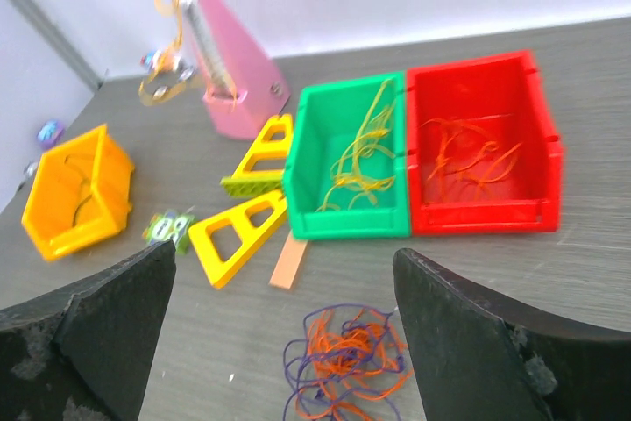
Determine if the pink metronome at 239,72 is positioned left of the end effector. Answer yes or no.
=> Yes
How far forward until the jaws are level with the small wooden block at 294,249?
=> Approx. 15 centimeters
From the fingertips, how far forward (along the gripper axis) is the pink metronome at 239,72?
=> Approx. 38 centimeters
